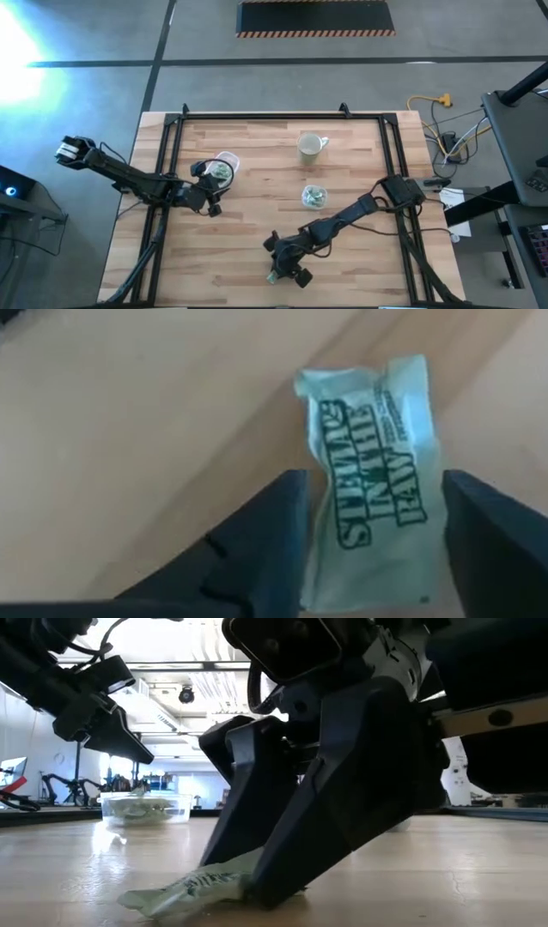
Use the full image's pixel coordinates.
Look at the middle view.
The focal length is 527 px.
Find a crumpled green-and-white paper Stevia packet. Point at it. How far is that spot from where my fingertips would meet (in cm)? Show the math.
Where the fingertips would meet: at (387, 498), depth ~ 10.9 cm
Crumpled green-and-white paper Stevia packet: at (372, 502), depth ~ 10.5 cm
Forward = object depth - fingertip depth = 10.5 - 10.9 = -0.4 cm
Right of the fingertips ~ -0.3 cm
Down from the fingertips ~ 0.0 cm
Distance = sqrt(forward**2 + right**2 + down**2) = sqrt((-0.4)**2 + (-0.3)**2 + 0.0**2) = 0.5 cm
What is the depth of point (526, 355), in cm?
12.8
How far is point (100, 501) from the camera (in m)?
0.113
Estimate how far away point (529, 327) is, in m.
0.132
